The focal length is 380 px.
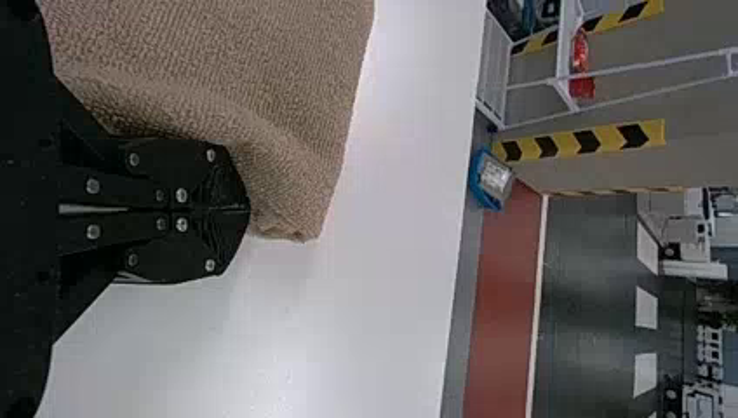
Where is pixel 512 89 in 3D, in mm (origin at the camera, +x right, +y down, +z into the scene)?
(776, -662, 2118)

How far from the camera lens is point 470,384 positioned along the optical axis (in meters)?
2.10

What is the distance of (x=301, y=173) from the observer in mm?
209

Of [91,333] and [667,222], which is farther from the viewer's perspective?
[667,222]

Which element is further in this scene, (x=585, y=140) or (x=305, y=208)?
(x=585, y=140)

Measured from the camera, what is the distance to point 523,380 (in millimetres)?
2511

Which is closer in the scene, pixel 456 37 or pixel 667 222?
pixel 456 37

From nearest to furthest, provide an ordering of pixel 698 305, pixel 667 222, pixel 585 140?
pixel 585 140 < pixel 667 222 < pixel 698 305

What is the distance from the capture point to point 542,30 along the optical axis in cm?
217.5

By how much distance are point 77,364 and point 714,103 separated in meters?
2.08

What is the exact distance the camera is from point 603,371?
12.869 feet

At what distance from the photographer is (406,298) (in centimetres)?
31.9

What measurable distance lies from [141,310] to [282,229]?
8.0 centimetres

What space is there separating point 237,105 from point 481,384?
2357 millimetres

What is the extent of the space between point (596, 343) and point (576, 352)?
25.33 inches

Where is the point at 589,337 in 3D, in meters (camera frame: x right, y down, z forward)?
(2.048, 1.237, 3.580)

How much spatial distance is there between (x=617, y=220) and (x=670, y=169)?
300.7cm

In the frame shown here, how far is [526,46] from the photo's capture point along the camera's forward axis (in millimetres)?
2161

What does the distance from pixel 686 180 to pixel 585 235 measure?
66.58 inches

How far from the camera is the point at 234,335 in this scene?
0.690 feet

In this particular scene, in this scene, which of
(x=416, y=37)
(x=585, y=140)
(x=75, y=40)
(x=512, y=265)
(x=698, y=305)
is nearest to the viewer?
(x=75, y=40)

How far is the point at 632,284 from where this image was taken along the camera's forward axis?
5103 millimetres

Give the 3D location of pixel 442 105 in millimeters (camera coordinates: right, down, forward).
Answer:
(66, -98, 363)
